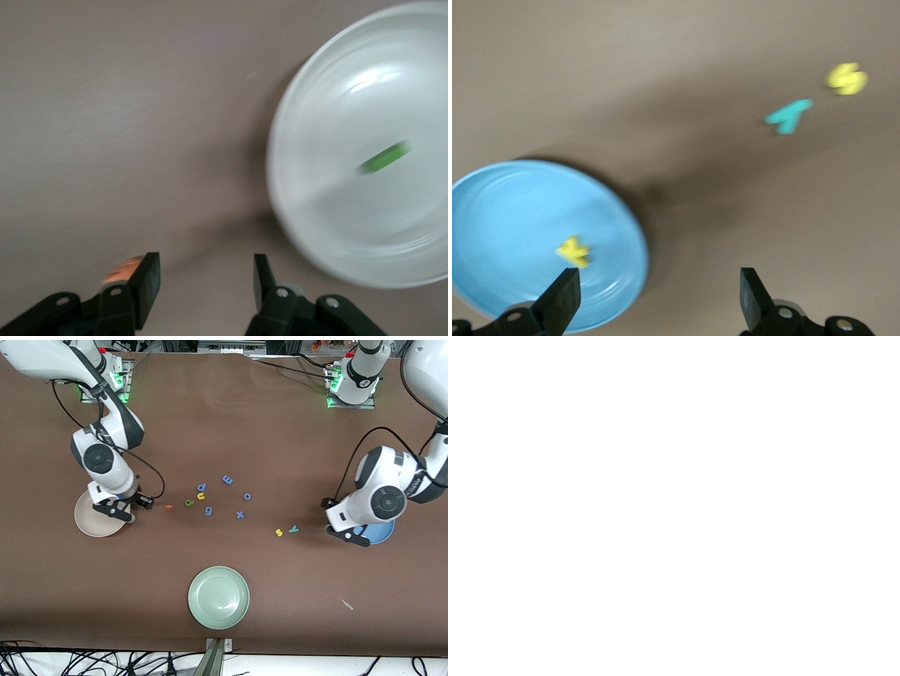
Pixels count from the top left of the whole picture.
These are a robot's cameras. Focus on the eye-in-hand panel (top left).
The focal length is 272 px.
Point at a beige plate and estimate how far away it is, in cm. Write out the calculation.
Pixel: (315, 211)
Edge pixels: (357, 21), (357, 283)
Span in pixels = 283 - 21 = 262 px
Actual span ~ 18.9 cm
Distance from the camera = focal length * actual span / span in pixels = 272 * 18.9 / 262 = 19.6 cm
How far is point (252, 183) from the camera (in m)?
0.217
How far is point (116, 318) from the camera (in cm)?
9.3
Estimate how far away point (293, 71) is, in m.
0.205
